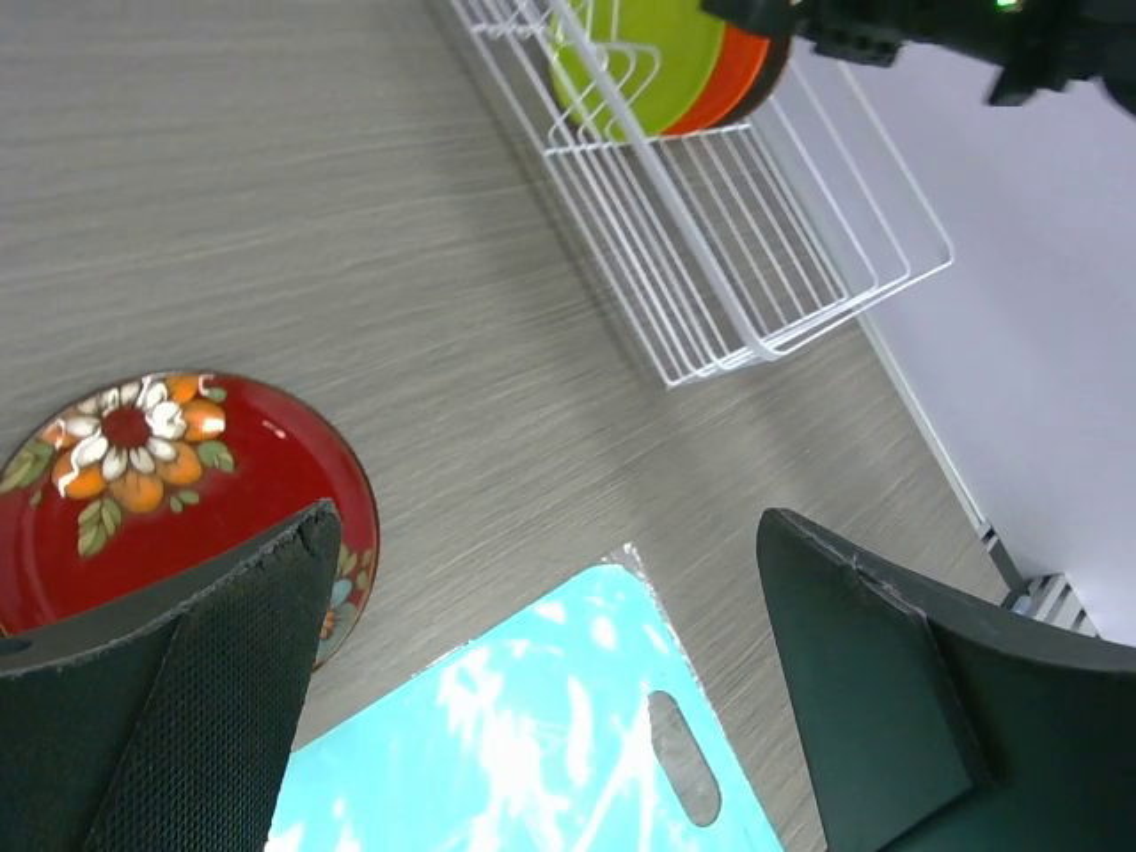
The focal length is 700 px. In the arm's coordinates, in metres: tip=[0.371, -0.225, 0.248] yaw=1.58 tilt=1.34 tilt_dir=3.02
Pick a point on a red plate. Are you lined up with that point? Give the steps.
Red plate: pixel (167, 469)
Going straight down, the gripper lands at: (317, 644)
Gap right in the image ≈ -0.079 m
Gap up in the image ≈ 0.070 m
Image right, in the arm's axes = (cos(yaw), sin(yaw)) = (cos(1.58), sin(1.58)) = (-0.009, 1.000)
Image up, in the arm's axes = (-sin(yaw), cos(yaw)) = (-1.000, -0.009)
Move = gap right × image right + gap up × image up = -0.079 × (-0.009, 1.000) + 0.070 × (-1.000, -0.009) = (-0.069, -0.080) m
New position = tip + move = (0.371, -0.225) + (-0.069, -0.080) = (0.302, -0.305) m
Distance to move = √((-0.069)² + (-0.080)²) = 0.106 m
Lined up (within 0.02 m)? 0.106 ≥ 0.02, so no
